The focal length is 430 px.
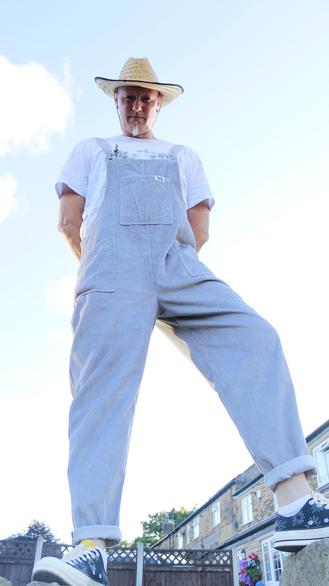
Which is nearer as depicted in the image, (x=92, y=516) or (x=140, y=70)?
(x=92, y=516)

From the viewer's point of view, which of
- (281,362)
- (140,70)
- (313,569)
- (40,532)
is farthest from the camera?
(40,532)

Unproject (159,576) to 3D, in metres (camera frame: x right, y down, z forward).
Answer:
(-0.14, 8.31, 12.70)

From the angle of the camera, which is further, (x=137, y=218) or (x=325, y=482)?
(x=325, y=482)

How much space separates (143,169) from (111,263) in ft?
1.89

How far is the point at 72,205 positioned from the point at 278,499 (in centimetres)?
158

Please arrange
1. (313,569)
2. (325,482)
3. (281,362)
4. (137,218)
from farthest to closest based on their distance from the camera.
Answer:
(325,482)
(137,218)
(281,362)
(313,569)

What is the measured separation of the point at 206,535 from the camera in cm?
2898

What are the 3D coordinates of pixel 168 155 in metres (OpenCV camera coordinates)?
(0.02, -0.71, 2.24)

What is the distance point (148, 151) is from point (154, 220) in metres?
0.52

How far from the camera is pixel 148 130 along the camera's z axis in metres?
2.43

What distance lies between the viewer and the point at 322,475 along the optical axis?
1494 centimetres

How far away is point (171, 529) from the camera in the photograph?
130ft

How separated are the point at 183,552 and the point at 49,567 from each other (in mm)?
15104

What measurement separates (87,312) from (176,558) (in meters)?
13.8

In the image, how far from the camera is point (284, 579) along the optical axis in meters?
1.30

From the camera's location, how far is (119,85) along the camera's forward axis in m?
2.33

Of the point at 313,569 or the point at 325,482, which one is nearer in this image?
the point at 313,569

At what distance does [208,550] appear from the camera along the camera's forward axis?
12938mm

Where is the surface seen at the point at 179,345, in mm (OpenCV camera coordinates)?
(63, 223, 1828)

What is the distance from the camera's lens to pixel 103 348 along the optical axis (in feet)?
5.33

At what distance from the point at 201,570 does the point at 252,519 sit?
979 centimetres

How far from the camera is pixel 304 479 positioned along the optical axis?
1312mm
